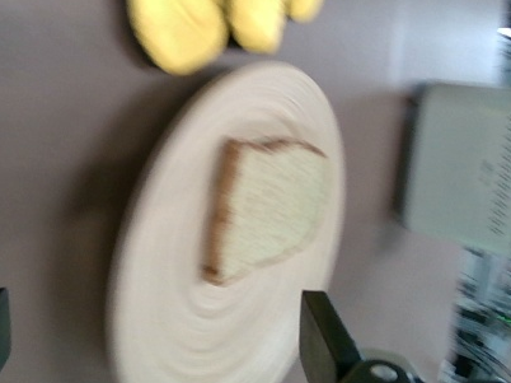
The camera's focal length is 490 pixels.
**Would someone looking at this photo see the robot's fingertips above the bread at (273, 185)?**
No.

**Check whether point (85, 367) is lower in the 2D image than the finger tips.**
Yes.

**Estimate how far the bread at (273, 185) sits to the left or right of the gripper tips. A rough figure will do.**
For the bread at (273, 185): 9 cm right.

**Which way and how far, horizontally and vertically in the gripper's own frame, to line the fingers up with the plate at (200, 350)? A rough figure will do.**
Shift 2 cm right and 13 cm down.

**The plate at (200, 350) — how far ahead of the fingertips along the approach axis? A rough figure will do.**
About 22 cm along the axis.

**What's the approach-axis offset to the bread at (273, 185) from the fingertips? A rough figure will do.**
26 cm.

